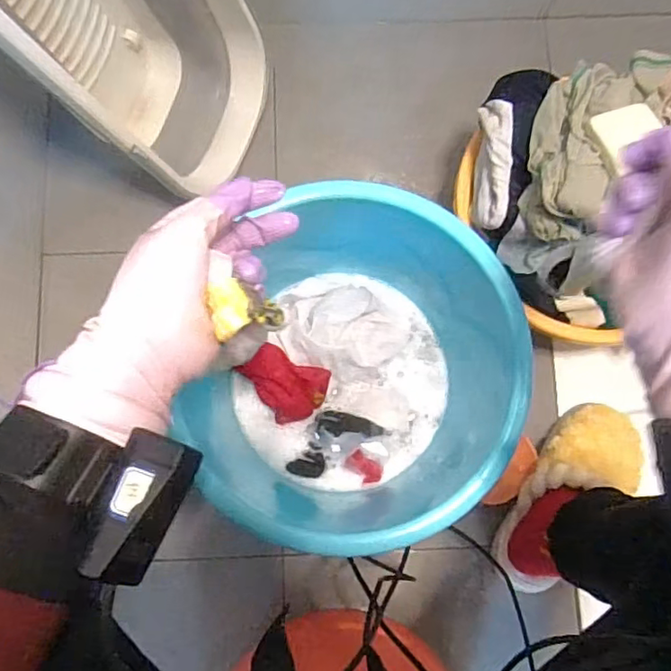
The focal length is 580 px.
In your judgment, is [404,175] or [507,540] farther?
[404,175]

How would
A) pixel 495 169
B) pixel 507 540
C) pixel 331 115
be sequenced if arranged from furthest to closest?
pixel 331 115 > pixel 507 540 > pixel 495 169

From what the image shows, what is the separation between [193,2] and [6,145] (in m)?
0.291

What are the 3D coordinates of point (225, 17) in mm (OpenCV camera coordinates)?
(-141, -408, 745)

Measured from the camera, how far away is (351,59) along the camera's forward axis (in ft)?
2.590

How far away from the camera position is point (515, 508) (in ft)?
2.298

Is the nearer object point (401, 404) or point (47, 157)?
point (401, 404)

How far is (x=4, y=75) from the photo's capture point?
0.685 meters

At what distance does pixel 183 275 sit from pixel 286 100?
1.858ft

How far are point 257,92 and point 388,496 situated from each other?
1.809 ft

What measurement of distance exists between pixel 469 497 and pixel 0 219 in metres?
0.625

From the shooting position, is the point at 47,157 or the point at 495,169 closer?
the point at 495,169

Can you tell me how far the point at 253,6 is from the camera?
74.2cm

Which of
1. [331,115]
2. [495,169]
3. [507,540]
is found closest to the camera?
[495,169]

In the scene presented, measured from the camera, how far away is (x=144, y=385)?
293mm

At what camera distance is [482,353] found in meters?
0.650

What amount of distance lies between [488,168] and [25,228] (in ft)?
1.901

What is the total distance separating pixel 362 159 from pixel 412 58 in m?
0.147

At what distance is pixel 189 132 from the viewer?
792mm

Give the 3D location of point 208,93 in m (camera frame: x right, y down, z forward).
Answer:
(-0.173, -0.329, 0.787)

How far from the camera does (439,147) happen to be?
0.811 meters

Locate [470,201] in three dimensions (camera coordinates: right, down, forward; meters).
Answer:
(0.156, -0.155, 0.668)

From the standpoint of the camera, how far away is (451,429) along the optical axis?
0.659 m
